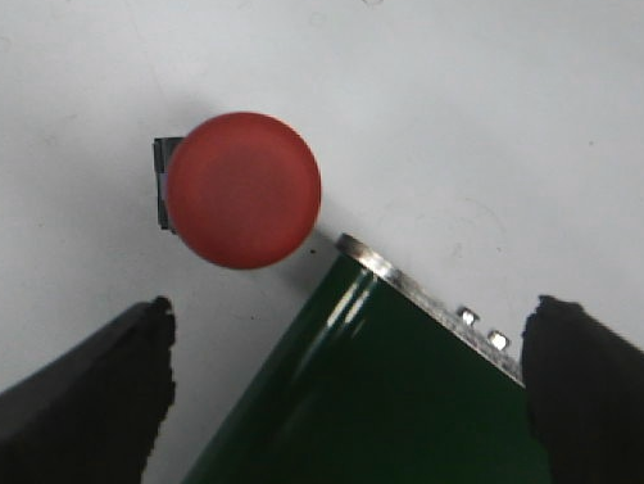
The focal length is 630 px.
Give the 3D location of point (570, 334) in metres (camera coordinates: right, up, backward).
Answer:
(0.040, -0.015, -0.102)

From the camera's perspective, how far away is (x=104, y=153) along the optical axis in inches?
8.49

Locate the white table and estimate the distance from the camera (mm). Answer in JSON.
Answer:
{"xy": [481, 73], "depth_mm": 252}

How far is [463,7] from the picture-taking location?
0.810 ft

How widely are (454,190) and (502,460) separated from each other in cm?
10.7

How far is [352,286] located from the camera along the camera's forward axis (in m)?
0.175

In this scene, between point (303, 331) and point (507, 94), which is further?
point (507, 94)

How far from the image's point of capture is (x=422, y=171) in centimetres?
25.0

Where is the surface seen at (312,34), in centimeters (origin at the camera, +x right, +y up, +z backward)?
(-0.4, 7.7, -23.1)

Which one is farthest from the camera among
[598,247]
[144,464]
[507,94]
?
[598,247]

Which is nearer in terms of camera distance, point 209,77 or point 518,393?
point 518,393

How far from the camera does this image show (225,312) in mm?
234

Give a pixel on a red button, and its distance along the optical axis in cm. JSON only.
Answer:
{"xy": [244, 189], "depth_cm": 15.6}

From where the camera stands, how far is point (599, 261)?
280 mm

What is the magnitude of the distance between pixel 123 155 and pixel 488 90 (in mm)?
145

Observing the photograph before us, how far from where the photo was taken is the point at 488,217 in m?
0.261

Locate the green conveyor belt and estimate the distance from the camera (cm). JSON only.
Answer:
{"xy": [366, 433], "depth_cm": 17.7}

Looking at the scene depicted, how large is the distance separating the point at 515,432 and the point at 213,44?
0.162 meters

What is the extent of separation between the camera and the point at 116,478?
10.0 centimetres

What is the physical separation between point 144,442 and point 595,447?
2.84 inches
